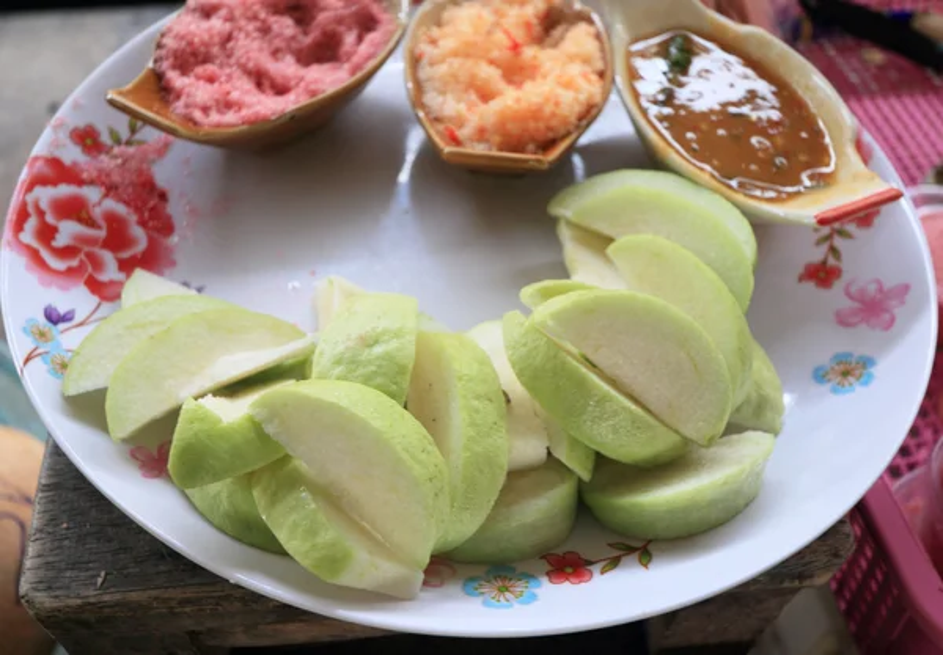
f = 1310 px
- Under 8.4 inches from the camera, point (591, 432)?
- no
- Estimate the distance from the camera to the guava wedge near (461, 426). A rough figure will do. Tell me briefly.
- Approximately 17 inches.
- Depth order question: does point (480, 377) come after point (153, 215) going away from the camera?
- no
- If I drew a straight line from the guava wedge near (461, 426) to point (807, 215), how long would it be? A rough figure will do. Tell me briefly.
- That's roughly 7 inches.
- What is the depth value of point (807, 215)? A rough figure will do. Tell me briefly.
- 21 inches or so.
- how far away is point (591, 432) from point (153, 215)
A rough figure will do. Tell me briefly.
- Best guess: 9 inches.
